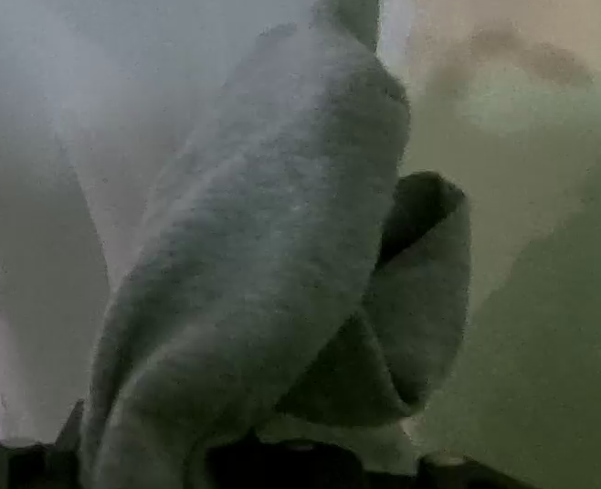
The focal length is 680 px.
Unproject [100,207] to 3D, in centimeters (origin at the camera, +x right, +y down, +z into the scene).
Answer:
(-18.0, -3.4, 59.4)

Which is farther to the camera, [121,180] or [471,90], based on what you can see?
[121,180]

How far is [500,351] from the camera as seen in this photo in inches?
14.74

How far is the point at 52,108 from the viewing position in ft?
1.80

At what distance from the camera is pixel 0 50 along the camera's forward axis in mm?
518

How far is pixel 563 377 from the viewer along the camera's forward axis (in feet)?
1.06

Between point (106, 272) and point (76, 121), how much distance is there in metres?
0.15

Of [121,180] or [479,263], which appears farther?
[121,180]

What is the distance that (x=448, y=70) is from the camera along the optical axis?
50.3cm

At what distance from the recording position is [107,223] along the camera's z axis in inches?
23.69

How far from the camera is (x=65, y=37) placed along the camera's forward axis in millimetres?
532

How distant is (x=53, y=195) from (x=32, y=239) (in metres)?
0.05

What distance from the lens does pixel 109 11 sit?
53.6 centimetres

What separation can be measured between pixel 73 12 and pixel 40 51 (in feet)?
0.14

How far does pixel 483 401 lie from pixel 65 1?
444mm

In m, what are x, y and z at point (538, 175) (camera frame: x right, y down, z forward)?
(0.145, -0.040, 0.394)

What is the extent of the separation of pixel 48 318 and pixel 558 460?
1.576ft

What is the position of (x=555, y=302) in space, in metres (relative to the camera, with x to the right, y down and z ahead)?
(0.139, 0.030, 0.348)

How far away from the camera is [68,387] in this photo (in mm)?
643

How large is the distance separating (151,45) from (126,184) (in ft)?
0.41
